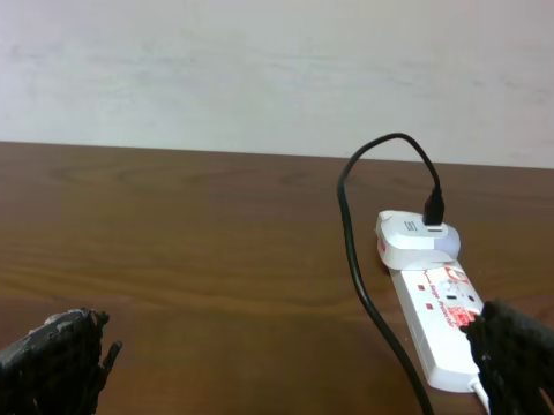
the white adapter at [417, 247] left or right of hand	Right.
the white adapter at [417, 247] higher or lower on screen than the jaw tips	Higher.
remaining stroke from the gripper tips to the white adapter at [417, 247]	0.215 m.
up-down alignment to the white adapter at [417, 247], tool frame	0.100 m down.
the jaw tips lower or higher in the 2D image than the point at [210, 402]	Higher.
